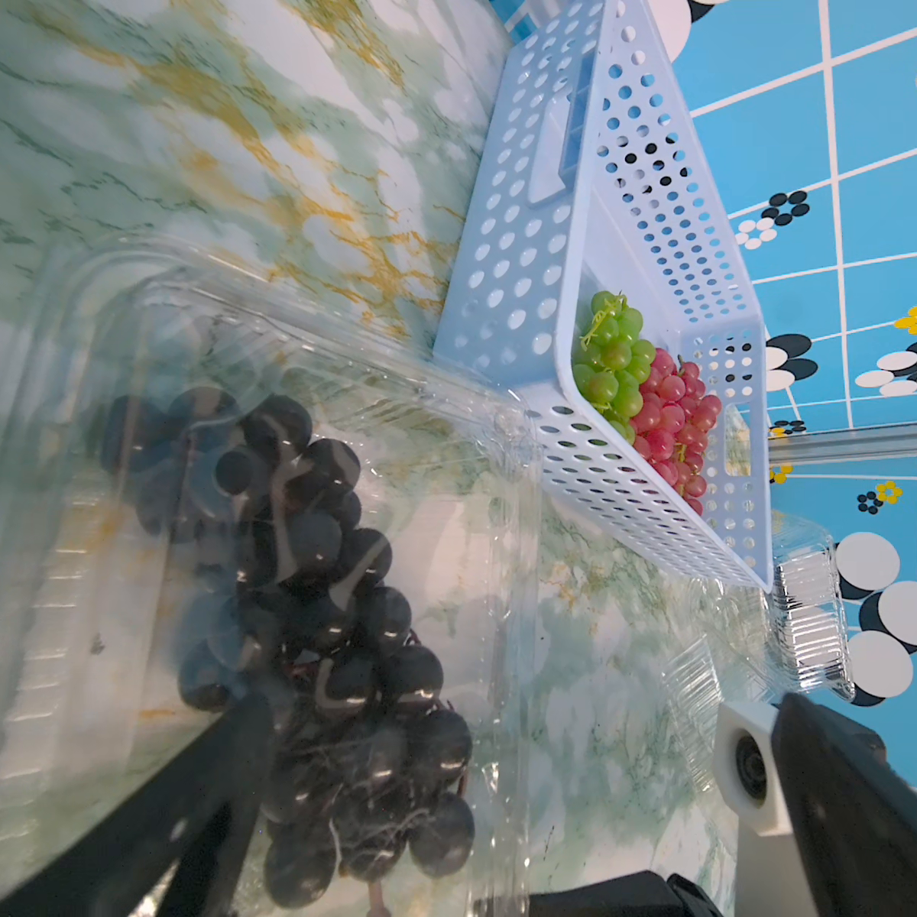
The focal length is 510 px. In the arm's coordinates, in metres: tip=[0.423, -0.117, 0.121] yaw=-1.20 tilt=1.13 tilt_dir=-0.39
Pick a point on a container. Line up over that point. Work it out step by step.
Container: at (92, 600)
Going straight down, the gripper lands at: (285, 676)
Gap right in the image ≈ -0.034 m
Gap up in the image ≈ 0.018 m
Image right, in the arm's axes = (cos(yaw), sin(yaw)) = (cos(-1.20), sin(-1.20)) = (0.362, -0.932)
Image up, in the arm's axes = (-sin(yaw), cos(yaw)) = (0.932, 0.362)
Move = gap right × image right + gap up × image up = -0.034 × (0.362, -0.932) + 0.018 × (0.932, 0.362) = (0.004, 0.038) m
New position = tip + move = (0.423, -0.117) + (0.004, 0.038) = (0.427, -0.079) m
Distance to move = √(0.004² + 0.038²) = 0.038 m
Lined up to begin with (within 0.02 m)? 0.038 ≥ 0.02, so no
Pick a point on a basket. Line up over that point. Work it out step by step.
Basket: at (561, 147)
Going straight down, the gripper lands at: (285, 676)
Gap right in the image ≈ 0.091 m
Gap up in the image ≈ 0.200 m
Image right, in the arm's axes = (cos(yaw), sin(yaw)) = (cos(-1.20), sin(-1.20)) = (0.362, -0.932)
Image up, in the arm's axes = (-sin(yaw), cos(yaw)) = (0.932, 0.362)
Move = gap right × image right + gap up × image up = 0.091 × (0.362, -0.932) + 0.200 × (0.932, 0.362) = (0.219, -0.012) m
New position = tip + move = (0.423, -0.117) + (0.219, -0.012) = (0.642, -0.129) m
Distance to move = √(0.219² + (-0.012)²) = 0.219 m
Lined up to begin with (within 0.02 m)? 0.219 ≥ 0.02, so no
